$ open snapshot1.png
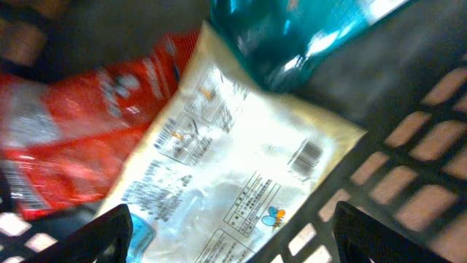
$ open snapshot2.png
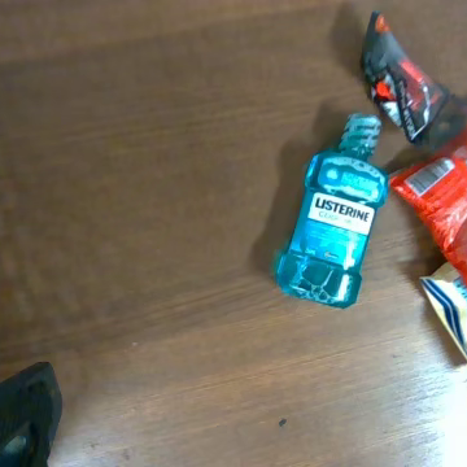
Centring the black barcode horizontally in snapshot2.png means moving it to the left.
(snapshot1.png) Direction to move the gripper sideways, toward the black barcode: right.
